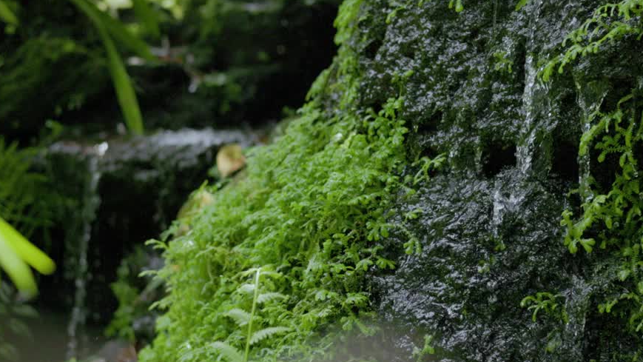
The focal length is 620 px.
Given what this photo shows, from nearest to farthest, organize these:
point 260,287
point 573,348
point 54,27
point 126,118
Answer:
1. point 573,348
2. point 260,287
3. point 126,118
4. point 54,27

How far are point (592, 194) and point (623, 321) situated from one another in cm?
39

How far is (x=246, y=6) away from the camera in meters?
5.03

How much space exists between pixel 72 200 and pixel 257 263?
2835mm

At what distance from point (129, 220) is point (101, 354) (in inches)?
38.3

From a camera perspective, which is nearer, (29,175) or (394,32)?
(394,32)

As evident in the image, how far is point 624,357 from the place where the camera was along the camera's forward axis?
72.1 inches

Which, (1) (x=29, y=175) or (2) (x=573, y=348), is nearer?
(2) (x=573, y=348)

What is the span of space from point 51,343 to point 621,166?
13.1 feet

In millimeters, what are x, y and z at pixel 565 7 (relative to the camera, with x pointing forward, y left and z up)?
(2013, -790, 560)

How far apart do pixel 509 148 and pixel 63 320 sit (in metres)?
3.71

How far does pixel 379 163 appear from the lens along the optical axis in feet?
7.77

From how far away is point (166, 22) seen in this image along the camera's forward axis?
214 inches

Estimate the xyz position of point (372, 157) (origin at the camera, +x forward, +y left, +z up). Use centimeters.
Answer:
(238, -20, 9)

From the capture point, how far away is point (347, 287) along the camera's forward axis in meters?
2.18

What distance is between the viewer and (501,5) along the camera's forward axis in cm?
224

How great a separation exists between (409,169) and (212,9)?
3312 millimetres

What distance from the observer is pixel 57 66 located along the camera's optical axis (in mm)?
5094

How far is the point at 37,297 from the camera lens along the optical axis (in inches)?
187

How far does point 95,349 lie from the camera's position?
4.33m

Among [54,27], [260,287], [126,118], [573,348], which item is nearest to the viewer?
[573,348]

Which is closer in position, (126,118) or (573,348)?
(573,348)

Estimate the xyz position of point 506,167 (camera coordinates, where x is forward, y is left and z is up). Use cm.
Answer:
(216, -64, 5)
